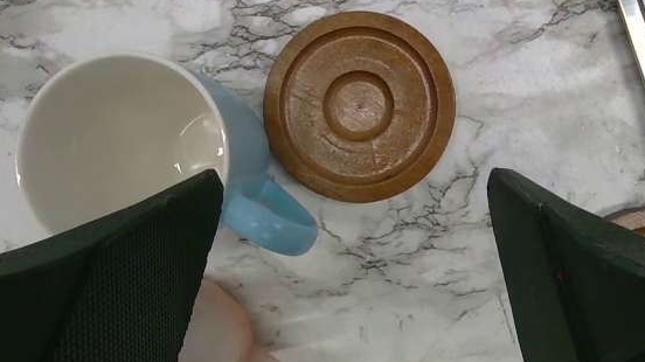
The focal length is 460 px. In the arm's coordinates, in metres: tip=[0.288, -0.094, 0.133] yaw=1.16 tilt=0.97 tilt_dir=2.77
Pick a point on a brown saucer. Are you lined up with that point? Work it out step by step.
Brown saucer: pixel (361, 102)
Where the gripper would land, going straight down: (373, 174)
Error right in the picture ≈ -0.006 m
Error up in the picture ≈ 0.041 m
Picture right, in the arm's axes = (cos(yaw), sin(yaw)) = (cos(1.16), sin(1.16)) = (0.399, 0.917)
Picture up, in the arm's axes = (-sin(yaw), cos(yaw)) = (-0.917, 0.399)
Move = error right · picture right + error up · picture up = -0.006 · (0.399, 0.917) + 0.041 · (-0.917, 0.399) = (-0.040, 0.011) m
Goal = tip + move = (0.288, -0.094) + (-0.040, 0.011) = (0.248, -0.083) m
Length of the move = √((-0.040)² + 0.011²) = 0.041 m
Lined up (within 0.02 m)? 0.041 ≥ 0.02, so no
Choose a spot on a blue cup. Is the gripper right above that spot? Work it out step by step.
Blue cup: pixel (122, 125)
Where the gripper would land, going straight down: (373, 174)
Error right in the picture ≈ -0.116 m
Error up in the picture ≈ 0.025 m
Picture right, in the arm's axes = (cos(yaw), sin(yaw)) = (cos(1.16), sin(1.16)) = (0.399, 0.917)
Picture up, in the arm's axes = (-sin(yaw), cos(yaw)) = (-0.917, 0.399)
Move = error right · picture right + error up · picture up = -0.116 · (0.399, 0.917) + 0.025 · (-0.917, 0.399) = (-0.069, -0.096) m
Goal = tip + move = (0.288, -0.094) + (-0.069, -0.096) = (0.219, -0.190) m
Length of the move = √((-0.069)² + (-0.096)²) = 0.118 m
Lined up (within 0.02 m)? 0.118 ≥ 0.02, so no
